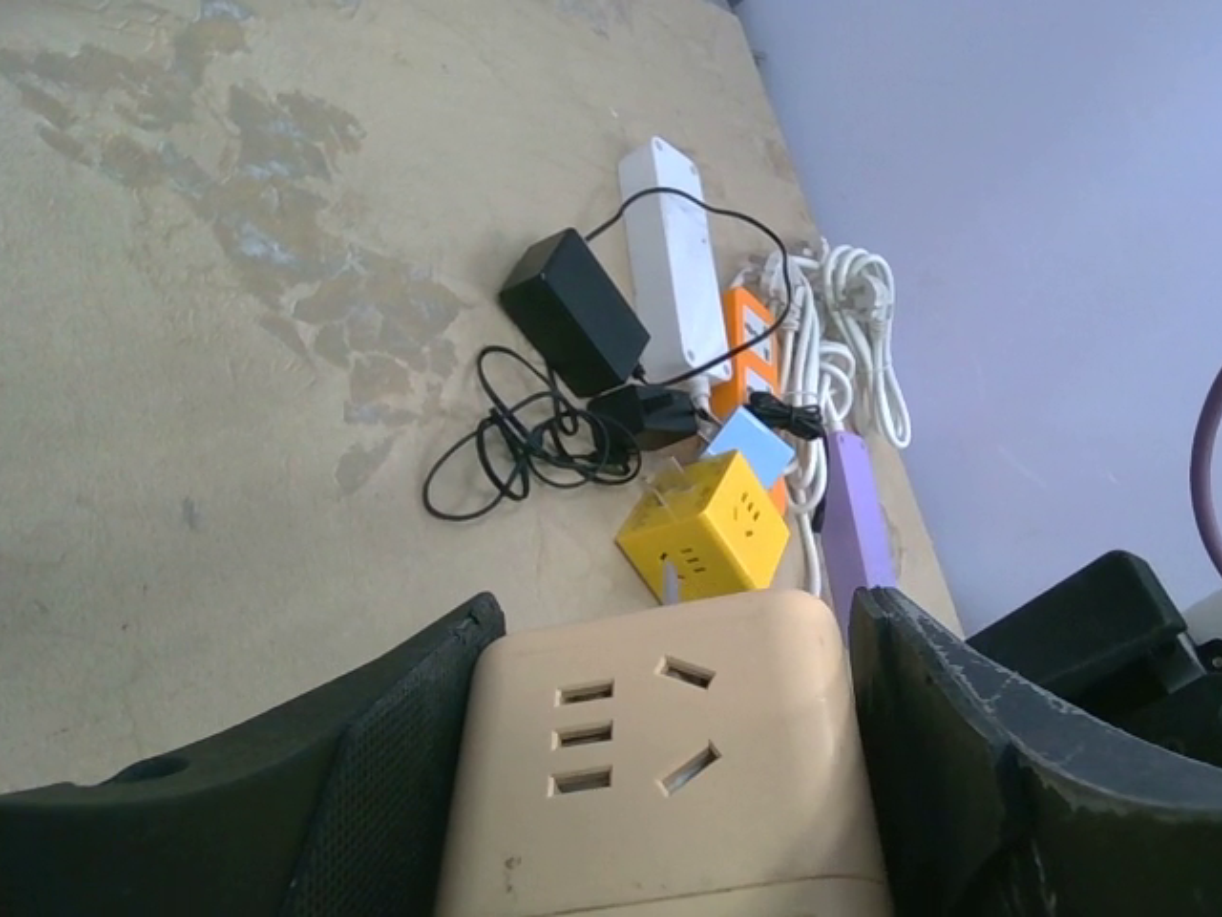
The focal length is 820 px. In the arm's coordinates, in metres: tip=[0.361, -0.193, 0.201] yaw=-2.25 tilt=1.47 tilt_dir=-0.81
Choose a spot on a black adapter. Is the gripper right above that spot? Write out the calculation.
Black adapter: pixel (573, 310)
Spot straight below the gripper: (212, 752)
Offset right in the picture ≈ 0.081 m
Offset up in the picture ≈ 0.216 m
Picture right, in the arm's axes = (cos(yaw), sin(yaw)) = (cos(-2.25), sin(-2.25)) = (-0.628, -0.778)
Picture up, in the arm's axes = (-sin(yaw), cos(yaw)) = (0.778, -0.628)
Move = offset right × picture right + offset up × picture up = 0.081 × (-0.628, -0.778) + 0.216 × (0.778, -0.628) = (0.117, -0.199) m
Target = tip + move = (0.361, -0.193) + (0.117, -0.199) = (0.478, -0.392) m
Length of the move = √(0.117² + (-0.199)²) = 0.231 m
Lined up (within 0.02 m)? 0.231 ≥ 0.02, so no
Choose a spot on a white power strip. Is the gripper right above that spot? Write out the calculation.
White power strip: pixel (673, 287)
Spot straight below the gripper: (212, 752)
Offset right in the picture ≈ 0.152 m
Offset up in the picture ≈ 0.288 m
Picture right, in the arm's axes = (cos(yaw), sin(yaw)) = (cos(-2.25), sin(-2.25)) = (-0.628, -0.778)
Picture up, in the arm's axes = (-sin(yaw), cos(yaw)) = (0.778, -0.628)
Move = offset right × picture right + offset up × picture up = 0.152 × (-0.628, -0.778) + 0.288 × (0.778, -0.628) = (0.129, -0.299) m
Target = tip + move = (0.361, -0.193) + (0.129, -0.299) = (0.490, -0.492) m
Length of the move = √(0.129² + (-0.299)²) = 0.326 m
Lined up (within 0.02 m)? 0.326 ≥ 0.02, so no
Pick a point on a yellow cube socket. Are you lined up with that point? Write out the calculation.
Yellow cube socket: pixel (707, 530)
Spot straight below the gripper: (212, 752)
Offset right in the picture ≈ 0.166 m
Offset up in the picture ≈ 0.127 m
Picture right, in the arm's axes = (cos(yaw), sin(yaw)) = (cos(-2.25), sin(-2.25)) = (-0.628, -0.778)
Picture up, in the arm's axes = (-sin(yaw), cos(yaw)) = (0.778, -0.628)
Move = offset right × picture right + offset up × picture up = 0.166 × (-0.628, -0.778) + 0.127 × (0.778, -0.628) = (-0.005, -0.209) m
Target = tip + move = (0.361, -0.193) + (-0.005, -0.209) = (0.356, -0.402) m
Length of the move = √((-0.005)² + (-0.209)²) = 0.209 m
Lined up (within 0.02 m)? 0.209 ≥ 0.02, so no
